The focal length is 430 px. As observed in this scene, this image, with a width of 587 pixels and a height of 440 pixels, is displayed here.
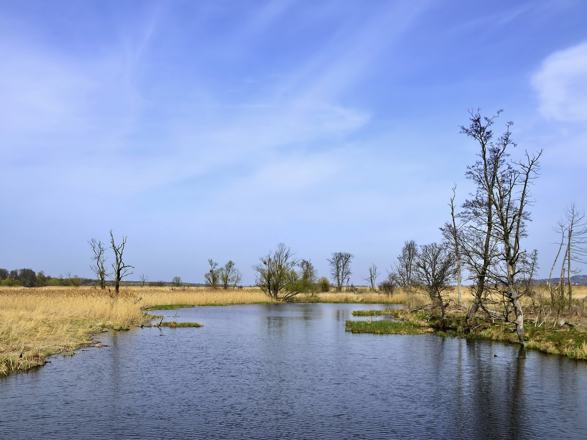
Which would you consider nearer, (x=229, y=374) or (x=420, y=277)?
(x=229, y=374)

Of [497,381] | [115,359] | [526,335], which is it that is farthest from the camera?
[526,335]

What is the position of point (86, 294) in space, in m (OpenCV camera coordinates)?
(-17.48, 6.34, 36.85)

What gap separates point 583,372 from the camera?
54.1ft

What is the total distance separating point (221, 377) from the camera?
15641mm

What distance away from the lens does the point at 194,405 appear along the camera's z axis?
1217 cm

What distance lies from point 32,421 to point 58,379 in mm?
4433

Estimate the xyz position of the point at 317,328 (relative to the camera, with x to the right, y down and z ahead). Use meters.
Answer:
(1.79, 8.08, 31.83)

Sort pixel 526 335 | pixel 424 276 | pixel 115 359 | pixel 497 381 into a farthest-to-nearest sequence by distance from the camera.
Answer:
1. pixel 424 276
2. pixel 526 335
3. pixel 115 359
4. pixel 497 381

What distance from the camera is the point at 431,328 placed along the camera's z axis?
101 feet

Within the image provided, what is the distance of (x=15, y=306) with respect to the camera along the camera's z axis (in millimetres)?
29762

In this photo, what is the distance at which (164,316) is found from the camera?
38.6 metres

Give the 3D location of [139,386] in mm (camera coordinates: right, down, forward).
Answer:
(-5054, 5474, 14265)

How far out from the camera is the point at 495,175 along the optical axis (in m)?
23.2

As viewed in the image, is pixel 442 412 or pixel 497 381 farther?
pixel 497 381

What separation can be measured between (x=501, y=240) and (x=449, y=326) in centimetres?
935

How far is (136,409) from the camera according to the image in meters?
11.8

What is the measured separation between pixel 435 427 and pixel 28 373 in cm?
1384

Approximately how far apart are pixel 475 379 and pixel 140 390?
38.6 ft

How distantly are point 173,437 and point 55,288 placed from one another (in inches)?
1909

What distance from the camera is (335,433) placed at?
398 inches

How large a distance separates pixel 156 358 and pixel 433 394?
11778 mm

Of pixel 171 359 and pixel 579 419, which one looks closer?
pixel 579 419
